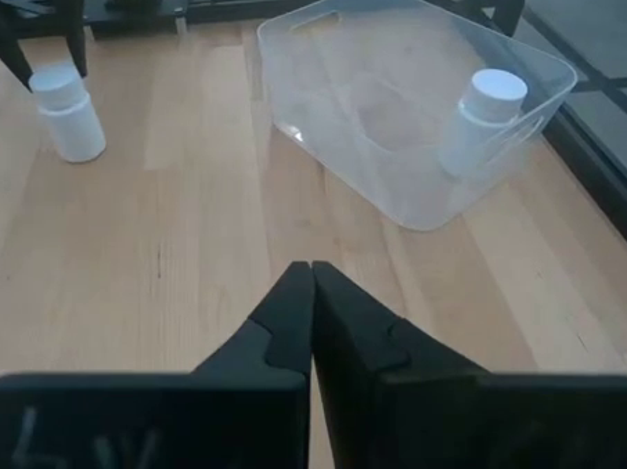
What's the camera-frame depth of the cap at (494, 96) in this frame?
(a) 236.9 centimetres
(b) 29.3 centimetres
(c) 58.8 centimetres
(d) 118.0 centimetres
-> b
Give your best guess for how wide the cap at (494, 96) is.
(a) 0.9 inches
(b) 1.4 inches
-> b
